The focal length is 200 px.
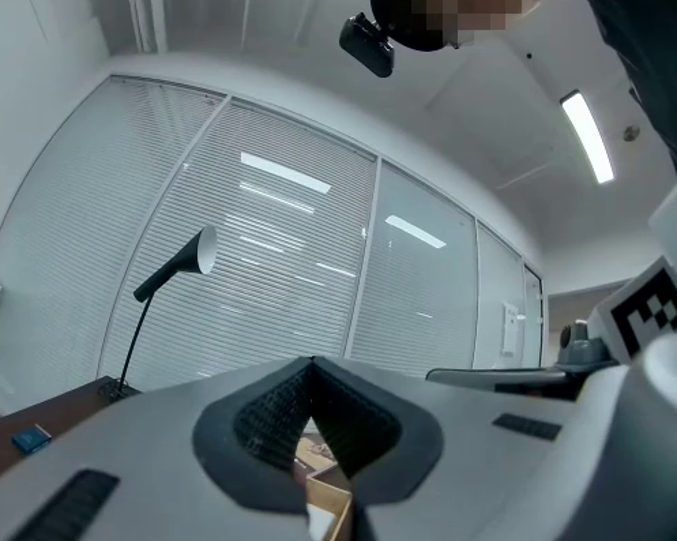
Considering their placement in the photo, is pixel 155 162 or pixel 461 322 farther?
pixel 461 322

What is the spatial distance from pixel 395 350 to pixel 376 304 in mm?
282

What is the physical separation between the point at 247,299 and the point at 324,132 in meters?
1.107

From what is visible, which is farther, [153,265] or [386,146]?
[386,146]

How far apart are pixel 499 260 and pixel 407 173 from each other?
1.308 meters

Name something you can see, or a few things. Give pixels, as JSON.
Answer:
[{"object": "holder", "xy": [331, 504]}]

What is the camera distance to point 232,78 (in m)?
0.945

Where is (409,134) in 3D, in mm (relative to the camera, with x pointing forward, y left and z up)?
(1571, -648, 1177)

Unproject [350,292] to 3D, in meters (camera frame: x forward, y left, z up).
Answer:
(1.035, -0.062, -0.110)

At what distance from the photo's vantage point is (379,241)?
1.169m

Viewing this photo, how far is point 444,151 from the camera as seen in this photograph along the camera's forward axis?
5.790ft

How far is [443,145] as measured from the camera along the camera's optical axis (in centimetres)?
179.3

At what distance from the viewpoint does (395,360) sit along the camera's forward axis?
1076 mm

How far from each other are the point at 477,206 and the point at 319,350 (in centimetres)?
196.8

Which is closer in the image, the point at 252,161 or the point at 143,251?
the point at 143,251

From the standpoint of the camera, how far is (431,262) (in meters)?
1.332

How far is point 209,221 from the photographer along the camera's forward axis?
79.0 centimetres

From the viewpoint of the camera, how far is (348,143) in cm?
122.2
